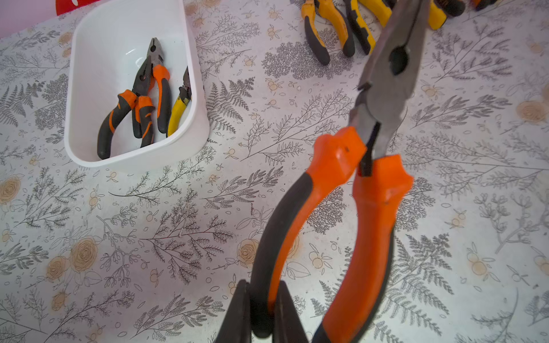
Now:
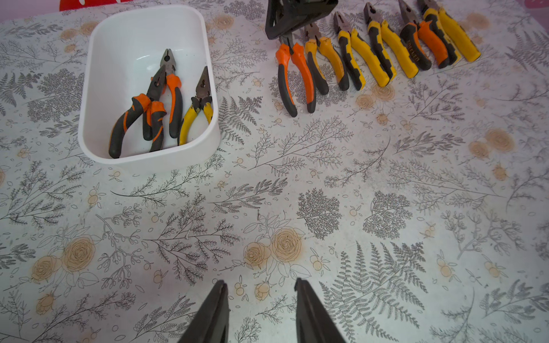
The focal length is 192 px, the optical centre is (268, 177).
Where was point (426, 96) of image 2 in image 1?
[458, 49]
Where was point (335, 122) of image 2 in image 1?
[338, 97]
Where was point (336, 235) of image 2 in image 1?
[340, 228]
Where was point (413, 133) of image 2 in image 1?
[438, 100]
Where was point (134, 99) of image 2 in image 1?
[119, 96]
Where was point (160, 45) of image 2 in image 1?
[146, 34]
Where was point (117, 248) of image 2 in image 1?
[116, 248]
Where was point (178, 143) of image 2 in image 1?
[168, 138]
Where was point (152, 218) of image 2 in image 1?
[147, 217]
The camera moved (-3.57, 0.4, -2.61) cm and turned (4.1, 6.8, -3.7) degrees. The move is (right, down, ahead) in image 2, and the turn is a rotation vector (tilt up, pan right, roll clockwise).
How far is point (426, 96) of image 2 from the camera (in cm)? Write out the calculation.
In image 1: (458, 49)
Lens distortion: small, but non-square pixels can throw off triangulation
Depth ≈ 30.4 cm
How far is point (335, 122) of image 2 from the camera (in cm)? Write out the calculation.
In image 1: (338, 97)
Lens distortion: small
Corrected for the turn = (338, 97) rotated by (-4.1, -6.8, 3.7) degrees = (316, 119)
Disparity in x = 316 − 335 = -19 px
Pixels from centre = 316 − 268 = 48 px
Depth = (focal length × move right − pixels from centre × move ahead) / disparity = (192 × (-3.57) − 48 × (-2.61)) / (-19) = (-685.44 − (-125.28)) / (-19) = -560.16 / (-19) = 29.5 cm
